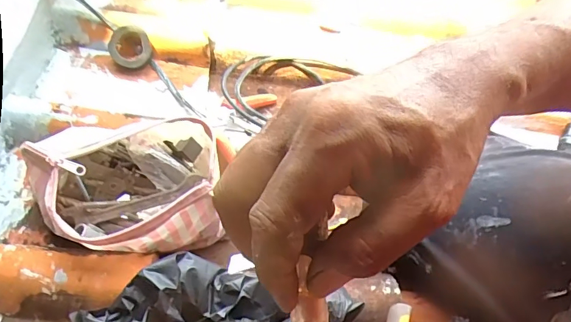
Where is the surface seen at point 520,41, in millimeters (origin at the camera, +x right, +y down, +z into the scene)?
(118, -60, 225)

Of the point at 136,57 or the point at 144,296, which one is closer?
the point at 144,296

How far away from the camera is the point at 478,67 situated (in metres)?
0.208

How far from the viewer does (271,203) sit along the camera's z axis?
0.186 m

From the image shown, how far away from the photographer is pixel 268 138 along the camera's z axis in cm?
20.4

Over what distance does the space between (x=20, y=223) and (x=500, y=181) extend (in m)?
0.476

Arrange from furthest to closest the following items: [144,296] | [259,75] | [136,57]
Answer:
[259,75]
[136,57]
[144,296]

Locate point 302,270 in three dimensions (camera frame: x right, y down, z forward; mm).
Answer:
(8, 53, 219)

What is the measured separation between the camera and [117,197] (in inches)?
18.73

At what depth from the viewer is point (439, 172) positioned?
0.185 metres

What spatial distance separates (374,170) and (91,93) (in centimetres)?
50.3

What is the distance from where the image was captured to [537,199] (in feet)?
1.252

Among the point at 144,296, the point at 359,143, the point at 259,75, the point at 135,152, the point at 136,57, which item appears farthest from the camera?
the point at 259,75

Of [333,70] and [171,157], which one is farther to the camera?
[333,70]

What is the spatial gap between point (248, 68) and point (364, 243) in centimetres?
48.3

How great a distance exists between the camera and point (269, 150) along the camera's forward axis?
201mm

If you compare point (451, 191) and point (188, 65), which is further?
point (188, 65)

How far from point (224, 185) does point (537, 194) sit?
301 mm

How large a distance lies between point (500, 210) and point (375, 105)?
0.264 metres

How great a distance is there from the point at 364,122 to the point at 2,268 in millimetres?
377

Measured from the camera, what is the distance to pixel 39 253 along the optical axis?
0.418m

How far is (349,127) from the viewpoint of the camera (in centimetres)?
17.6

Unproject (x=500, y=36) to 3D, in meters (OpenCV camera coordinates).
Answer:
(0.108, -0.062, 0.226)
